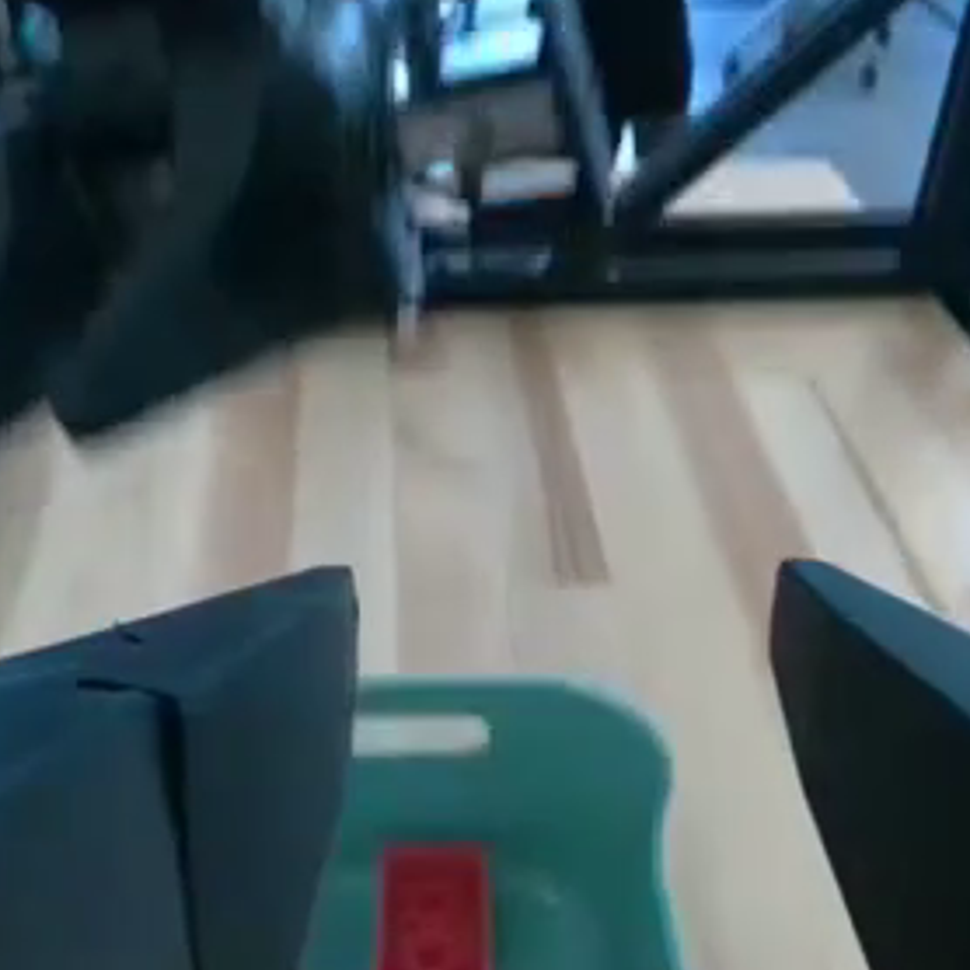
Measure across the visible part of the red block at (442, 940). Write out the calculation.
Actual span ≈ 3.1 cm
Opposite edges: (382, 940), (490, 940)
Span in pixels = 490 - 382 = 108 px
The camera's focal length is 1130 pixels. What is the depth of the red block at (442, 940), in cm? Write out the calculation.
Distance from the camera = focal length × actual span / span in pixels = 1130 × 3.1 / 108 = 32.4 cm
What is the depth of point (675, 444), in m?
0.547
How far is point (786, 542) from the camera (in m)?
0.493
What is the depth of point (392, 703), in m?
0.326
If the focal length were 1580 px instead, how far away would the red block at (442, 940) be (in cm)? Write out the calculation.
Distance from the camera = focal length × actual span / span in pixels = 1580 × 3.1 / 108 = 45.4 cm
